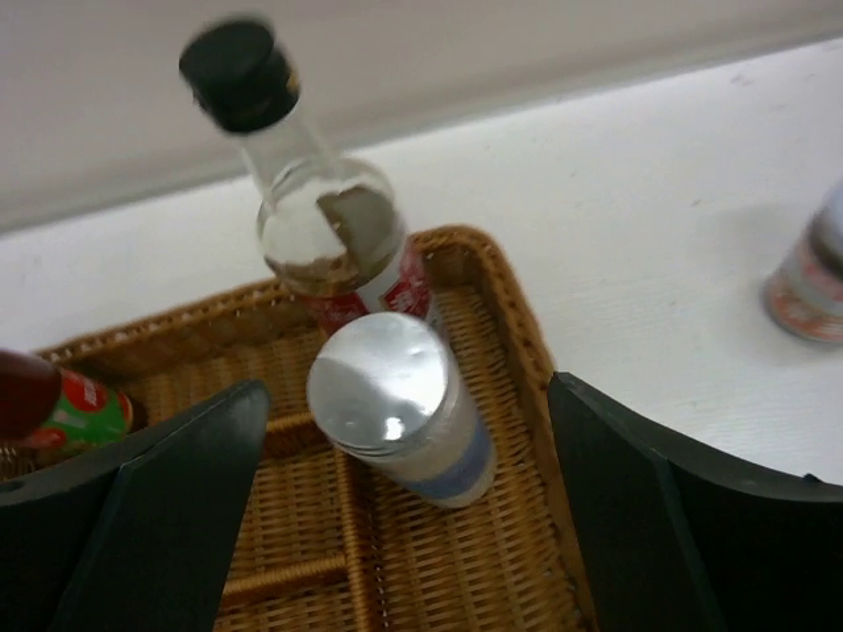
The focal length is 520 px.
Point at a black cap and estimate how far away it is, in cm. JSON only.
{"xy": [241, 78], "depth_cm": 14.8}
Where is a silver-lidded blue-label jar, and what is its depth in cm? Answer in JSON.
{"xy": [390, 400], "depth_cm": 19.8}
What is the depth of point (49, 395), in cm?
31.1
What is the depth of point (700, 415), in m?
0.320
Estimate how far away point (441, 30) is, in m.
0.437
